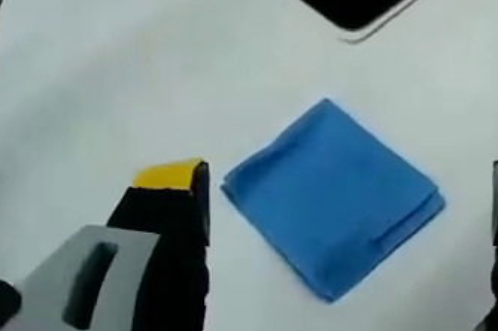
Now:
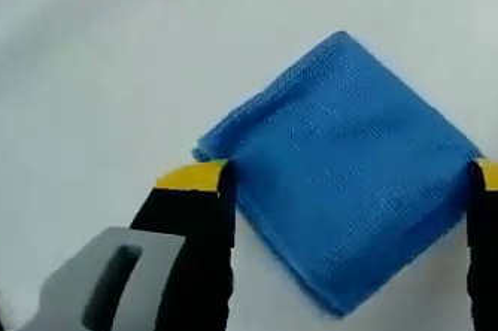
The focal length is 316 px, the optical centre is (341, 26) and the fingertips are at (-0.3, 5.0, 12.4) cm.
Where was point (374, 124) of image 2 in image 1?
[350, 166]
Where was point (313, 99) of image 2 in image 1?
[304, 152]
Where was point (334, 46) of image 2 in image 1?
[320, 113]
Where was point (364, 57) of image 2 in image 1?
[345, 119]
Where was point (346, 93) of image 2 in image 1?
[331, 147]
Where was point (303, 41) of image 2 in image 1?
[293, 109]
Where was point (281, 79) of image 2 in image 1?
[278, 138]
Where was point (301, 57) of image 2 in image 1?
[293, 122]
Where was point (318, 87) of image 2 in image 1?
[308, 144]
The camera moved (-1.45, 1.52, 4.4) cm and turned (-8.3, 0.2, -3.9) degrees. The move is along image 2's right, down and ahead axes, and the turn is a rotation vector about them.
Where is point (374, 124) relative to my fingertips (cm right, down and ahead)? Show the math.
Match in image 1: (350, 166)
Lens distortion: large, but it has little effect on this depth
Corrected for the turn = (350, 166) rotated by (8.3, -0.2, 3.9) degrees = (341, 114)
Shift in x = 341 - 374 = -33 px
Pixels from centre = 341 - 341 = 0 px
Depth = (focal length · move right - pixels from centre · move ahead) / shift = (316 · (-1.45) - 0 · 4.4) / (-33) = (-458.2 - 0) / (-33) = -458.2 / (-33) = 13.9 cm
Right of the camera ≈ 1.5 cm
Down from the camera ≈ 4.5 cm
From the fingertips = (right, down, depth) - fingertips = (1.5, 4.5, 13.9) - (-0.3, 5.0, 12.4) = (1.8, -0.5, 1.5) cm
Would the fingertips close on that exact spot? maybe
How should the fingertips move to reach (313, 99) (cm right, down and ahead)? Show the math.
Match in image 1: (304, 152)
Lens distortion: too large to triangulate
Depth by eye ≈ 13.7 cm
Right of the camera = (x - centre x) · depth / focal length = (313 - 341) · 13.7 / 316 = -1.2 cm
Down from the camera = (y - centre y) · depth / focal length = (99 - 26) · 13.7 / 316 = 3.2 cm
From the fingertips = (right, down, depth) - fingertips = (-1.2, 3.2, 13.7) - (-0.3, 5.0, 12.4) = (-0.9, -1.8, 1.3) cm
Would the fingertips close on that exact spot? no
